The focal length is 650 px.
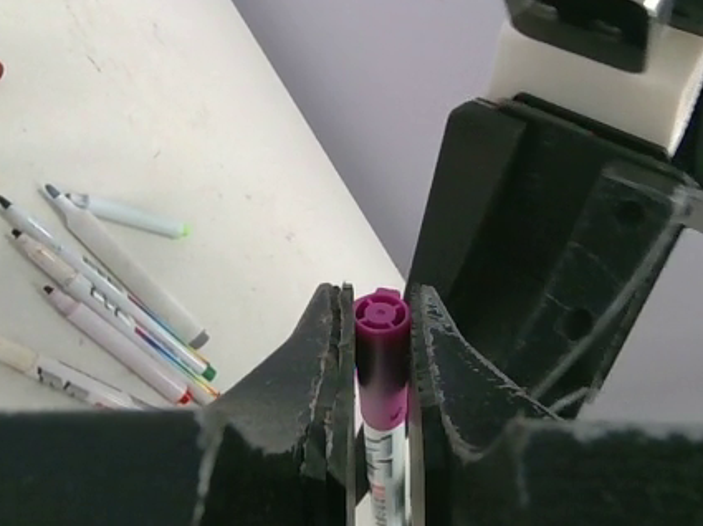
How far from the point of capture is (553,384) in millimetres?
184

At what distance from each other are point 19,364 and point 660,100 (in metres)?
0.25

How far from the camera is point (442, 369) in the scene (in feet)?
0.31

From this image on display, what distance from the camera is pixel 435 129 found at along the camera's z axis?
2.222 feet

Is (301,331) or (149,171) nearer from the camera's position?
(301,331)

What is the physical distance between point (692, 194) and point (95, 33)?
1.279 feet

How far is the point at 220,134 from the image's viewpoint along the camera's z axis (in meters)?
0.50

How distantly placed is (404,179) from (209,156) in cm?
28.0

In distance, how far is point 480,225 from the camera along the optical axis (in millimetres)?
183

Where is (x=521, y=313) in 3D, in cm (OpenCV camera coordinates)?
(4.9, 1.4, 18.4)

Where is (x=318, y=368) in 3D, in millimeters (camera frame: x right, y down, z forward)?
(-5, 15, 95)

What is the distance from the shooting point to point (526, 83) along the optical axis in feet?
0.61

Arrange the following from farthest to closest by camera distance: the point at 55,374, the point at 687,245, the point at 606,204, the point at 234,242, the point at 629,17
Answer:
the point at 687,245 → the point at 234,242 → the point at 55,374 → the point at 606,204 → the point at 629,17

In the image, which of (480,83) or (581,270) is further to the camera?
(480,83)

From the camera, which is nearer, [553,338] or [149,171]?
[553,338]

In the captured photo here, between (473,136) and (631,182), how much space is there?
0.04 m

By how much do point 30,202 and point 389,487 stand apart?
0.23 meters

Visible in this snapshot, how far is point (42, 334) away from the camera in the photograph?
0.28 meters

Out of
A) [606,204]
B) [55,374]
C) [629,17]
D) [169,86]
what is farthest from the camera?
[169,86]

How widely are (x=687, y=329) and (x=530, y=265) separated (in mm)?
558

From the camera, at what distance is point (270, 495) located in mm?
49

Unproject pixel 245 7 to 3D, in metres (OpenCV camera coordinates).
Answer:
(-0.117, -0.282, 0.705)

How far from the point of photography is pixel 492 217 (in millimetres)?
184
